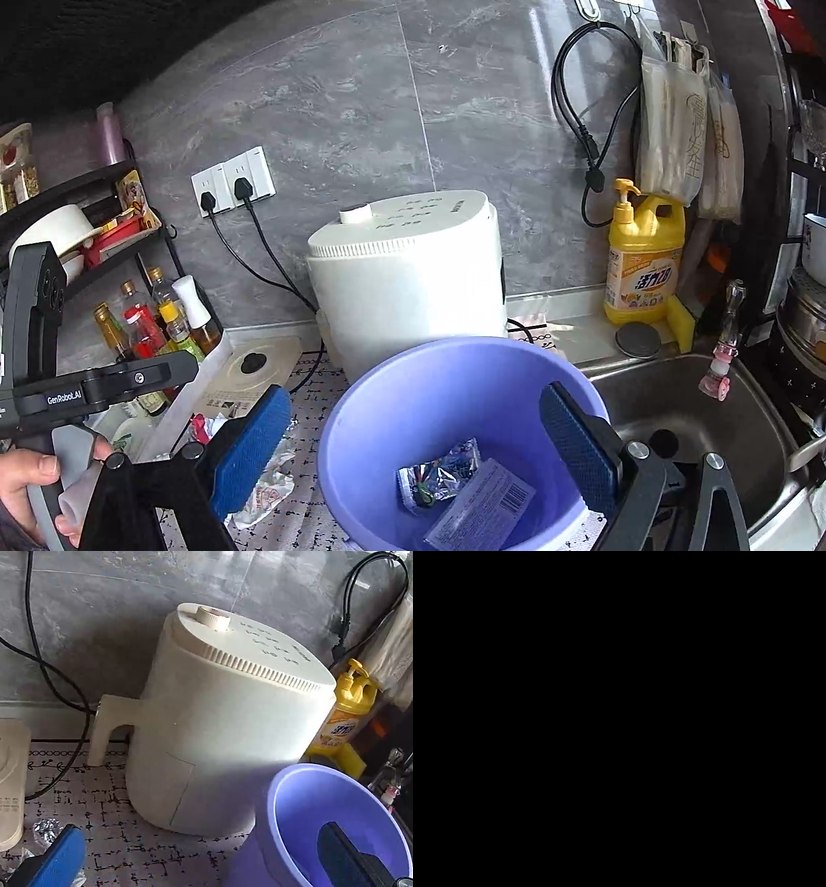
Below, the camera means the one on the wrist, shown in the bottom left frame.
What is the depth separation between pixel (249,660) and pixel (314,673), the farther of the two? In inches, please. -> 1.9 inches
What is the depth separation between pixel (246,758) and pixel (76,804), the farther of the two? In inches, please. -> 2.3 inches
Roughly how much farther back than pixel (371,875) is pixel (161,583)? In inches, please. -> 12.3 inches
How far back from the lens is pixel (235,579)? In inches, please. -> 16.4 inches
So how far is pixel (76,804) from pixel (314,673)? In inches, please. -> 13.4 inches
